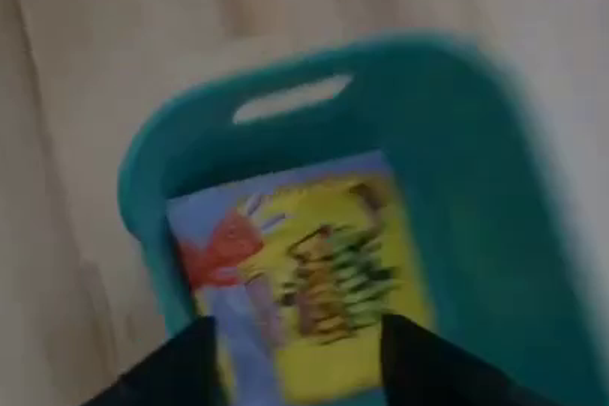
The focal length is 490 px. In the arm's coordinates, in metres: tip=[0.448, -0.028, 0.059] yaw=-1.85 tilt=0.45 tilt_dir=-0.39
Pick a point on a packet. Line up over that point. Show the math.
Packet: pixel (305, 285)
Going straight down, the gripper lands at: (269, 324)
Offset right in the image ≈ 0.010 m
Offset up in the image ≈ 0.012 m
Image right, in the arm's axes = (cos(yaw), sin(yaw)) = (cos(-1.85), sin(-1.85)) = (-0.276, -0.961)
Image up, in the arm's axes = (-sin(yaw), cos(yaw)) = (0.961, -0.276)
Move = offset right × image right + offset up × image up = 0.010 × (-0.276, -0.961) + 0.012 × (0.961, -0.276) = (0.009, -0.013) m
Goal = tip + move = (0.448, -0.028) + (0.009, -0.013) = (0.457, -0.041) m
Length of the move = √(0.009² + (-0.013)²) = 0.016 m
Lined up to begin with (within 0.02 m)? 0.016 < 0.02, so yes
